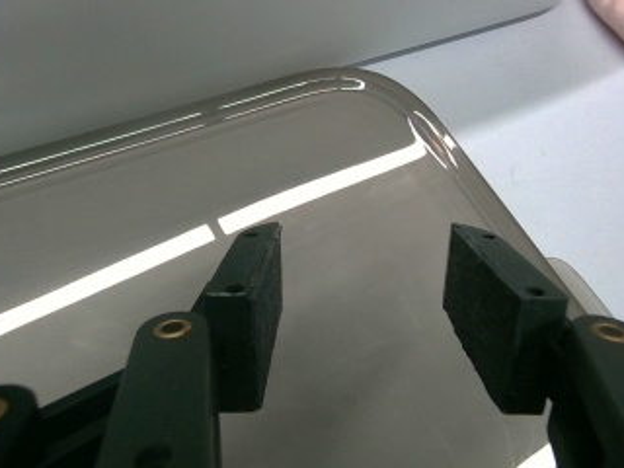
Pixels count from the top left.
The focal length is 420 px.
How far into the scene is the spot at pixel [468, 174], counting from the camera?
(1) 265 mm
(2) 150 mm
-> 2
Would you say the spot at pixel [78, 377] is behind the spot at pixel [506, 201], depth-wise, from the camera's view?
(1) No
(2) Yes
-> 1
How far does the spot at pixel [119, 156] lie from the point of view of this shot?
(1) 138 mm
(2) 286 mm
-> 1
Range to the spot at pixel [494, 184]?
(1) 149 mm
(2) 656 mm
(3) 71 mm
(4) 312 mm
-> 1
